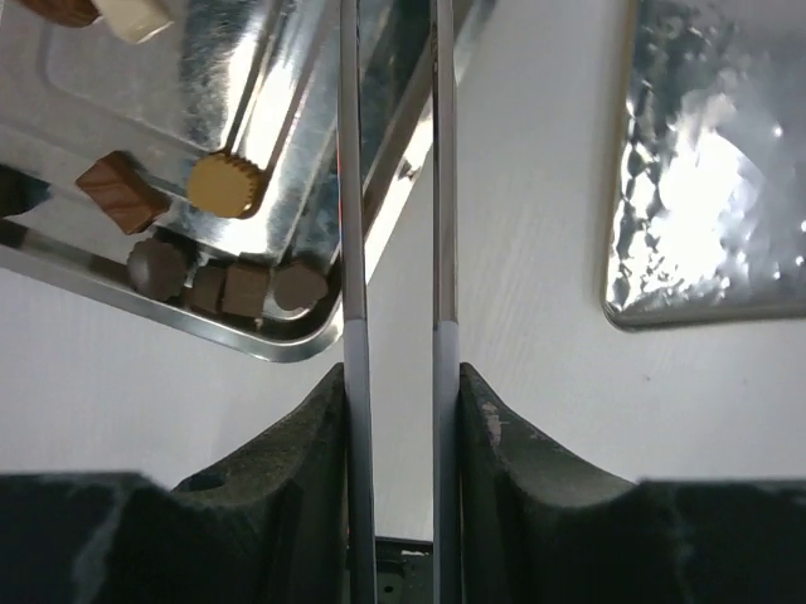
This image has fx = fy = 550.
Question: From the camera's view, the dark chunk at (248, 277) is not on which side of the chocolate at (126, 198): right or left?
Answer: Left

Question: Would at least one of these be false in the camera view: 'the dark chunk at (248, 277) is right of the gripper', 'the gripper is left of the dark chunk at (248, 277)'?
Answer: Yes

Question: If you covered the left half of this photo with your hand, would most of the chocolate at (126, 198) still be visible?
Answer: No

